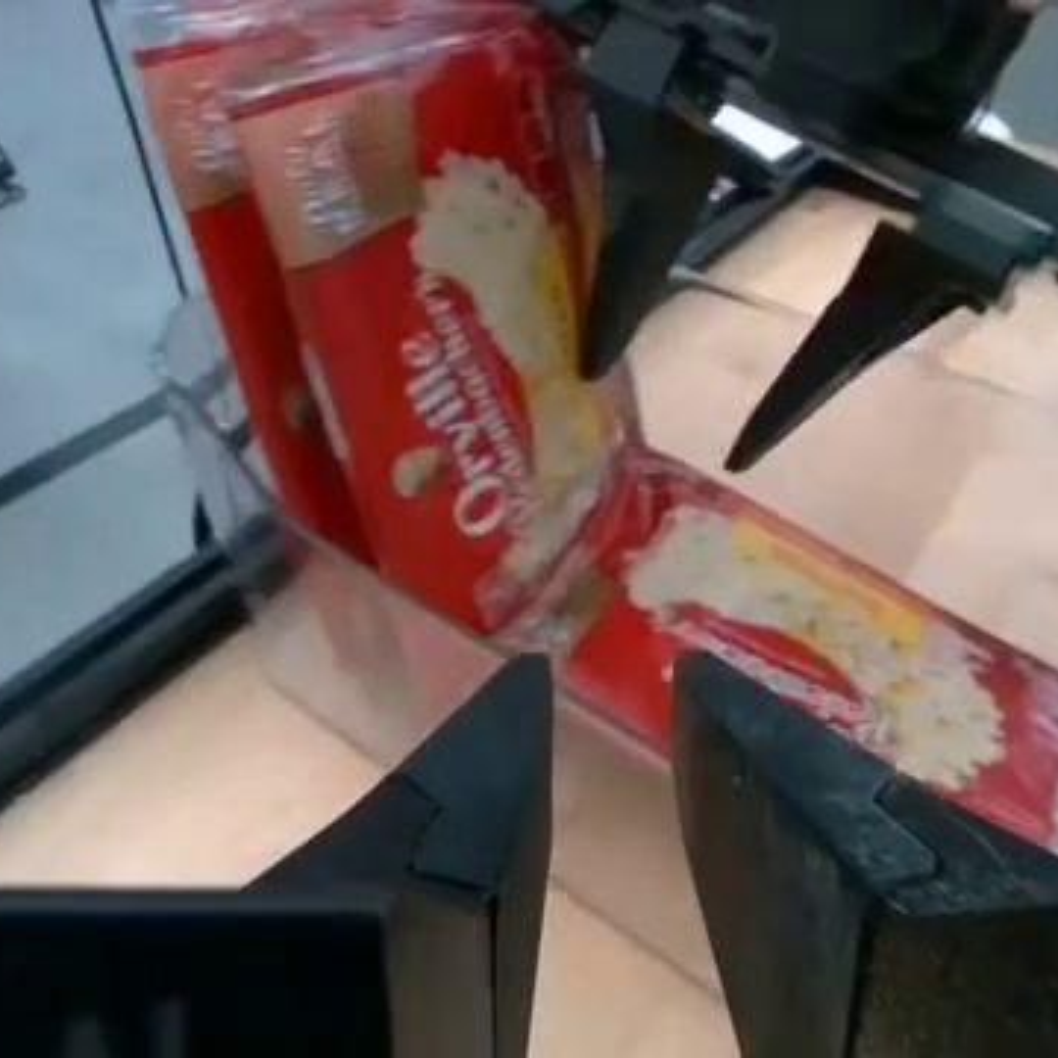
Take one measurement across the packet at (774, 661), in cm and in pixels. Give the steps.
True size ≈ 13.9 cm
Edges: (593, 564), (1057, 813)
Size in pixels = √((1057 − 593)² + (813 − 564)²) = 527 px
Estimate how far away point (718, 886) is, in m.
0.087
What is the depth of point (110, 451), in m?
1.630
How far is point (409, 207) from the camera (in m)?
0.205
